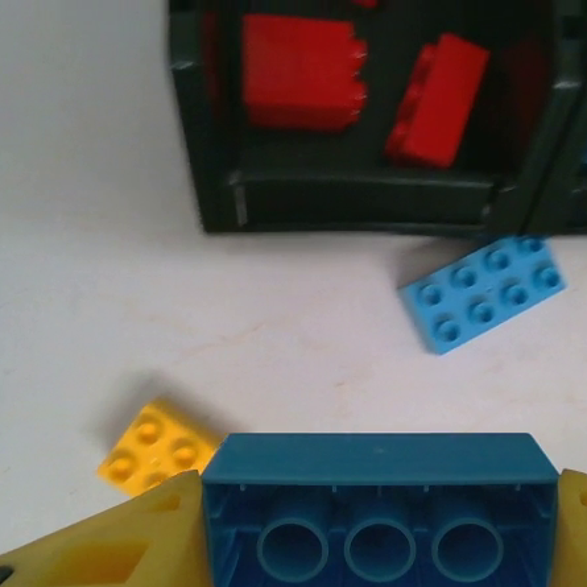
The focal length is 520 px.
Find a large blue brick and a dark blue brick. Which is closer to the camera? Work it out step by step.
Large blue brick: at (484, 294), depth: about 21.3 cm
Dark blue brick: at (379, 529), depth: about 8.9 cm
Depths: 8.9 < 21.3
Closer to the camera: dark blue brick
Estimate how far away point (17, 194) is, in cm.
20.3
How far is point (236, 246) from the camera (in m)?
0.216
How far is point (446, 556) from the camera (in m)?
0.086
